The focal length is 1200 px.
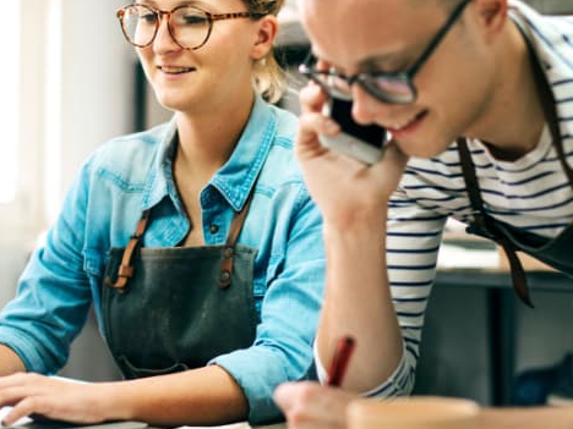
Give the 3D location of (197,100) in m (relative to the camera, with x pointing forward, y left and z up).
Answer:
(1.65, 0.12, 0.16)

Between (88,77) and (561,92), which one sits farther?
(88,77)

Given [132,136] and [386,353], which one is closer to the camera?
[386,353]

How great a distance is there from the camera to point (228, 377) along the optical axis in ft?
4.39

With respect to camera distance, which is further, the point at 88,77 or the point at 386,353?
the point at 88,77

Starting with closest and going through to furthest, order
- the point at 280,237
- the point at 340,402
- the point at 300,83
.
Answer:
the point at 340,402 → the point at 280,237 → the point at 300,83

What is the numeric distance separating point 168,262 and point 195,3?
14.2 inches

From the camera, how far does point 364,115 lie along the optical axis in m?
1.09

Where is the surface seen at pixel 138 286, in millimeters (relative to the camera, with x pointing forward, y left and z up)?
(1629, 201, -99)

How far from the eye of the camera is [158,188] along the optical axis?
1.66 metres

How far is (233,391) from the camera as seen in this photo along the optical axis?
1.33 m

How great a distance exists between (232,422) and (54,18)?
238cm

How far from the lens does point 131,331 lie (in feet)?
5.38

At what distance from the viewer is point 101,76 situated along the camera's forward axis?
3.55 m

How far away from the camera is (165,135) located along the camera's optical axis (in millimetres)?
1724

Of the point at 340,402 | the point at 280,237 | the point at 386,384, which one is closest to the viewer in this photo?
the point at 340,402

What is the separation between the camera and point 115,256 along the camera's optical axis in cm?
166

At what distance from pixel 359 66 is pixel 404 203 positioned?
1.05 ft

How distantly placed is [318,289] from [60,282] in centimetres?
41

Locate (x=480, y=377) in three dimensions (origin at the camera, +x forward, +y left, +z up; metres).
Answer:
(3.32, -0.54, -0.45)

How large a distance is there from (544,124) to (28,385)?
0.58 meters

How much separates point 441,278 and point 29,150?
1.44 m

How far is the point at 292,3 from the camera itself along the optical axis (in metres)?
3.07
